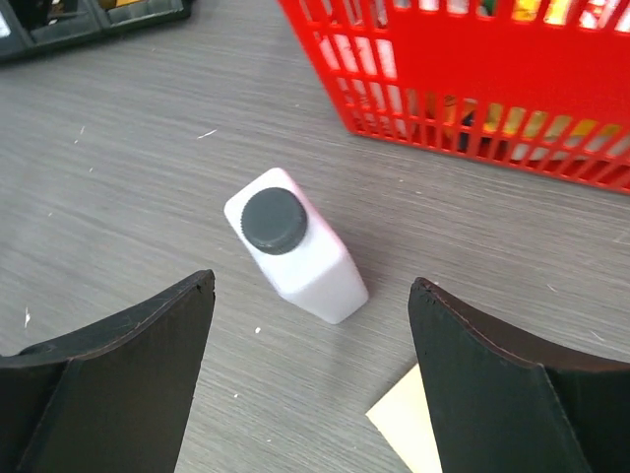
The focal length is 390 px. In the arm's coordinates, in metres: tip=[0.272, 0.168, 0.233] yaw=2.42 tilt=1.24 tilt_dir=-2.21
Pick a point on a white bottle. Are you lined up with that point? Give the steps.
White bottle: at (296, 248)
Spot straight below the gripper: (368, 338)
Gap right in the picture ≈ -0.021 m
Gap up in the picture ≈ 0.032 m
Picture right, in the arm's axes = (cos(yaw), sin(yaw)) = (cos(2.42), sin(2.42)) = (-0.751, 0.661)
Picture up, in the arm's axes = (-sin(yaw), cos(yaw)) = (-0.661, -0.751)
Move = gap right × picture right + gap up × picture up = -0.021 × (-0.751, 0.661) + 0.032 × (-0.661, -0.751) = (-0.005, -0.038) m
Target = tip + move = (0.272, 0.168) + (-0.005, -0.038) = (0.267, 0.130) m
Length of the move = √((-0.005)² + (-0.038)²) = 0.038 m
Lined up (within 0.02 m)? 0.038 ≥ 0.02, so no
